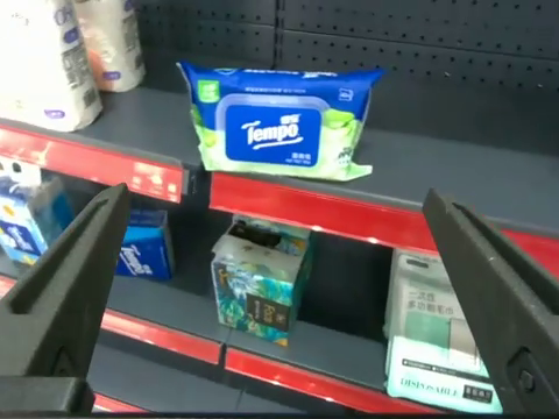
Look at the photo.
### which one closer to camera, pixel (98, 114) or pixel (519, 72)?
That would be pixel (98, 114).

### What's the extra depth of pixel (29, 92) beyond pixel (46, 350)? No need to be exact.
Roughly 35 centimetres farther from the camera.

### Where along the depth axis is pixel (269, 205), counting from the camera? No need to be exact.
41 centimetres from the camera.

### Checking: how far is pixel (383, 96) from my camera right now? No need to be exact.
Its depth is about 56 centimetres.

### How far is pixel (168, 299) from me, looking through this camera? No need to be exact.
Approximately 74 centimetres.

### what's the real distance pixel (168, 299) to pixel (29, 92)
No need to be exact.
Around 45 centimetres, point to point.

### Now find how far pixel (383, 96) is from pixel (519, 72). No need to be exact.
~19 centimetres

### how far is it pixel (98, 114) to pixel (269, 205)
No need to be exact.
~26 centimetres

